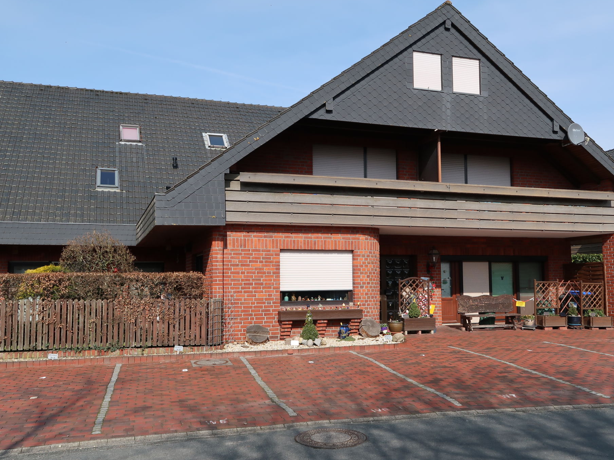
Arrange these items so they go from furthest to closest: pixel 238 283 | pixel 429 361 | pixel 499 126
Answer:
pixel 499 126 → pixel 238 283 → pixel 429 361

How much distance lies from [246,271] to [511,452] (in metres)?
8.54

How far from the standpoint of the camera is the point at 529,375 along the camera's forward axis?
10117 mm

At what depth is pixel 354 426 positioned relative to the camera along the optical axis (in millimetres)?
7263

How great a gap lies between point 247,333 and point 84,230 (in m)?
6.07

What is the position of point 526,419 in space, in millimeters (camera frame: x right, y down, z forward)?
(3009, 2598, 7564)

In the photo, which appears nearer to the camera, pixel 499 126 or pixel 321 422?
pixel 321 422

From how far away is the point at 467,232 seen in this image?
54.2 feet

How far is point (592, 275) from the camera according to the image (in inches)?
712

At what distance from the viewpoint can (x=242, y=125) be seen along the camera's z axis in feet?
73.3

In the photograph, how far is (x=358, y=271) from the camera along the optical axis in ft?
48.1

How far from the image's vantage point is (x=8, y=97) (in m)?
20.5

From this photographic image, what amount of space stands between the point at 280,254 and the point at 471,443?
27.4 feet

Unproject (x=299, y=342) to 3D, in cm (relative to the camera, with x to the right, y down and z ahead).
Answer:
(-17, 267, 1324)

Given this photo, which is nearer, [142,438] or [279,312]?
[142,438]

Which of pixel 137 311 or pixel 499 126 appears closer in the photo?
pixel 137 311

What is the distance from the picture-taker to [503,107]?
638 inches

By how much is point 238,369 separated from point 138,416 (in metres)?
3.25

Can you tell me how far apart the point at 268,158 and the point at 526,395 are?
9532 millimetres

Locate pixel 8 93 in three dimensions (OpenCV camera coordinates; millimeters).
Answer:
(-10811, -4939, 20638)

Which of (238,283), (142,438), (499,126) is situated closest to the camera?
(142,438)

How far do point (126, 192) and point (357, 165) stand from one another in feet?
24.0

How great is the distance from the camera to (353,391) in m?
9.02
